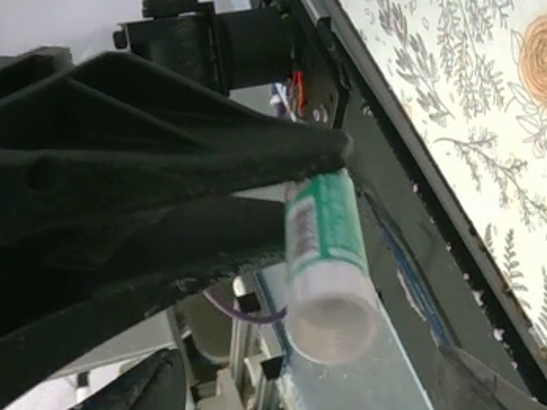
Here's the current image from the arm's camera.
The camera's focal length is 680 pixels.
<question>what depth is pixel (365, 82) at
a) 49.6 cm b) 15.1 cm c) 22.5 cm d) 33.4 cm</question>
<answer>a</answer>
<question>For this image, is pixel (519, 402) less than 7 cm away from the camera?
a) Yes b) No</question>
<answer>b</answer>
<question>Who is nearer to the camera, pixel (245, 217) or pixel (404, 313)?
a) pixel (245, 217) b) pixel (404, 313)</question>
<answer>a</answer>
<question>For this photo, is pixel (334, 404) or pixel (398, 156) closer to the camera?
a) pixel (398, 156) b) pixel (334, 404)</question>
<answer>a</answer>
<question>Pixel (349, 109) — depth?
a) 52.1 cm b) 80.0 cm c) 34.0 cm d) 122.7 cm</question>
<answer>a</answer>
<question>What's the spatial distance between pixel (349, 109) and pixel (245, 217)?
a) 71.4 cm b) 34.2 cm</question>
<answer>b</answer>
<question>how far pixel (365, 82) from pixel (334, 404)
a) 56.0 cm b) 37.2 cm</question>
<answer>b</answer>
